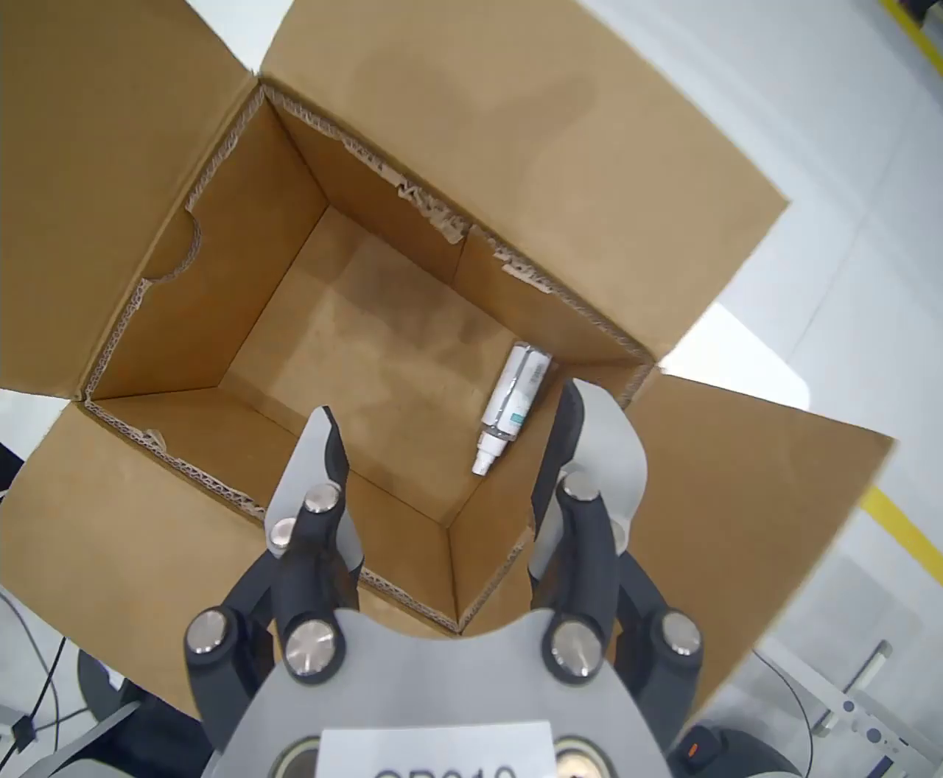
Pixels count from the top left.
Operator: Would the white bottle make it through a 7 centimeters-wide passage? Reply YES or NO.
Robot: YES
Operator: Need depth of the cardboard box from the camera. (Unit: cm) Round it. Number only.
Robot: 27
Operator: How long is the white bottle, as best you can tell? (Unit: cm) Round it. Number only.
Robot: 14
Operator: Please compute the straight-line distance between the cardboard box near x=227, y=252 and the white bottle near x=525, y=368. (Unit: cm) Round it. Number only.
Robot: 27
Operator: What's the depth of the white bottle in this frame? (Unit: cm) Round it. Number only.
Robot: 35
